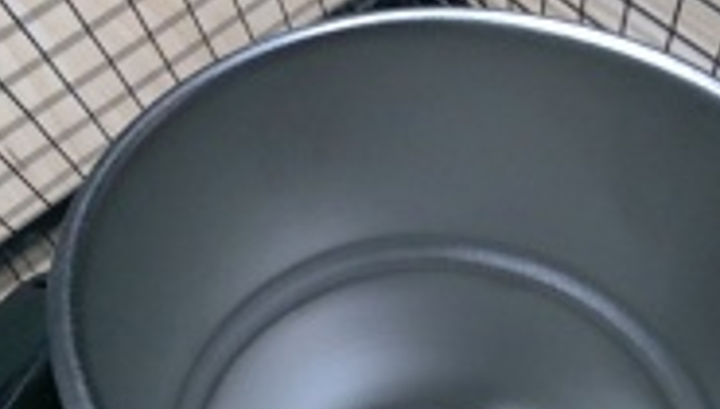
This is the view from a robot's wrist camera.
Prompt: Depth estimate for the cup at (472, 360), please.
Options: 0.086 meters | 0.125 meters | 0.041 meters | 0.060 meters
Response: 0.125 meters

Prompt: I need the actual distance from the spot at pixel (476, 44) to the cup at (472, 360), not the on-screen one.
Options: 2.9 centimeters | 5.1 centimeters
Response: 5.1 centimeters

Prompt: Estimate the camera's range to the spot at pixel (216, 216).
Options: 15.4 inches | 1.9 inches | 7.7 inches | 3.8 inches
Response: 3.8 inches

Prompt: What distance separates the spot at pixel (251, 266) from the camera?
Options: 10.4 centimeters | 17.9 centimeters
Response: 10.4 centimeters

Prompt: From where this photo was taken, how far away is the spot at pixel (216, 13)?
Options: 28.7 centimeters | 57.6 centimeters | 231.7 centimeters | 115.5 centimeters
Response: 28.7 centimeters

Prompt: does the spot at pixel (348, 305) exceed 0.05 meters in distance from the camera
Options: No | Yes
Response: Yes

